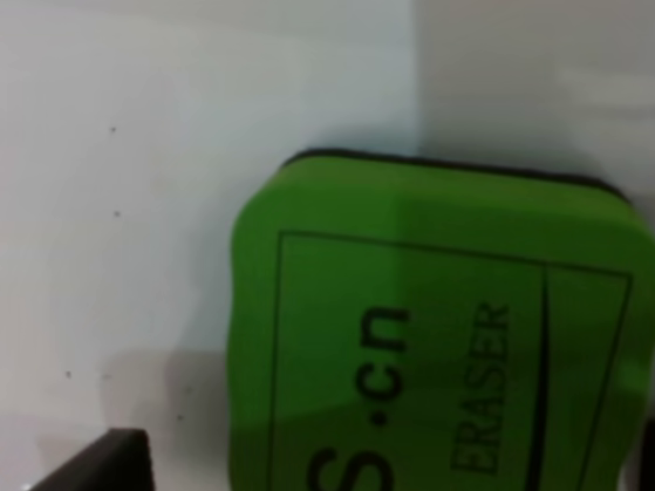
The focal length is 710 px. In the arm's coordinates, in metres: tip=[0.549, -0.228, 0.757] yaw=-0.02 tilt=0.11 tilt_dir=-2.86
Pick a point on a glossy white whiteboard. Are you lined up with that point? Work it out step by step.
Glossy white whiteboard: at (152, 174)
Where the gripper would land: (392, 456)
Offset right in the picture ≈ -0.043 m
Offset up in the picture ≈ 0.042 m
Picture right, in the arm's axes = (cos(yaw), sin(yaw)) = (cos(-0.02), sin(-0.02)) = (1.000, -0.020)
Picture up, in the arm's axes = (-sin(yaw), cos(yaw)) = (0.020, 1.000)
Move = offset right × picture right + offset up × picture up = -0.043 × (1.000, -0.020) + 0.042 × (0.020, 1.000) = (-0.042, 0.043) m
Goal = tip + move = (0.549, -0.228) + (-0.042, 0.043) = (0.507, -0.185) m
Length of the move = √((-0.042)² + 0.043²) = 0.060 m
Lined up (within 0.02 m)? 0.060 ≥ 0.02, so no
